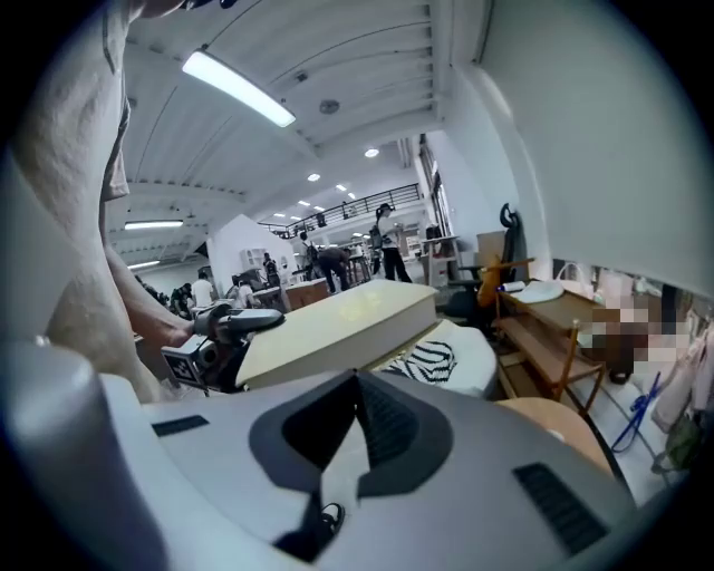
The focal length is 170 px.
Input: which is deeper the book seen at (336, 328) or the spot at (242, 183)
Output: The spot at (242, 183).
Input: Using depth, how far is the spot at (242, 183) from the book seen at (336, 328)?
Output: Approx. 3790 mm.
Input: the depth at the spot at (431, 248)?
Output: Approx. 2347 mm.
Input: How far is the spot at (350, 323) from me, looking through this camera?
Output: Approx. 188 mm.
